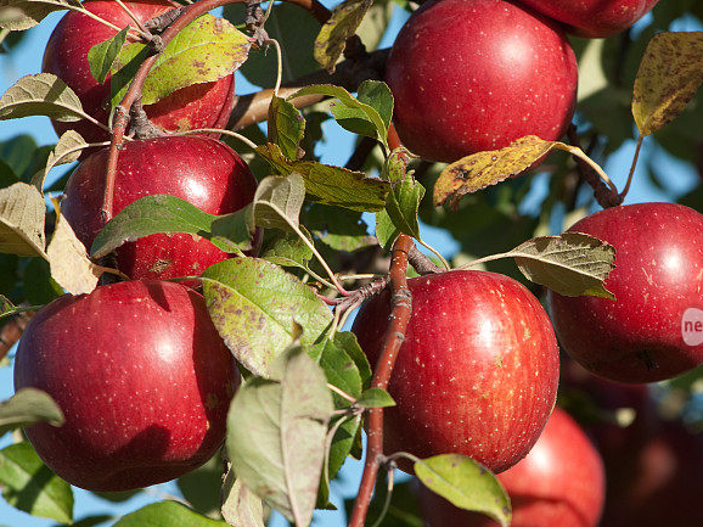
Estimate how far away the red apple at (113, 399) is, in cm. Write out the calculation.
Edge pixels: (12, 381), (239, 381)
Actual size ≈ 8.2 cm
Size in the image = 239 - 12 = 227 px
Focal length ≈ 4730 px
Distance from the camera = focal length * actual size / size in the image = 4730 * 8.2 / 227 = 170.9 cm
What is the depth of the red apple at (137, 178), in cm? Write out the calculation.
Edge pixels: (61, 201), (251, 199)
Actual size ≈ 7.0 cm
Size in the image = sqrt((251 - 61)^2 + (201 - 199)^2) = 190 px
Distance from the camera = focal length * actual size / size in the image = 4730 * 7.0 / 190 = 174.3 cm
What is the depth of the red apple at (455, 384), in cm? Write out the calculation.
Edge pixels: (351, 330), (554, 330)
Actual size ≈ 7.4 cm
Size in the image = 554 - 351 = 203 px
Distance from the camera = focal length * actual size / size in the image = 4730 * 7.4 / 203 = 172.4 cm
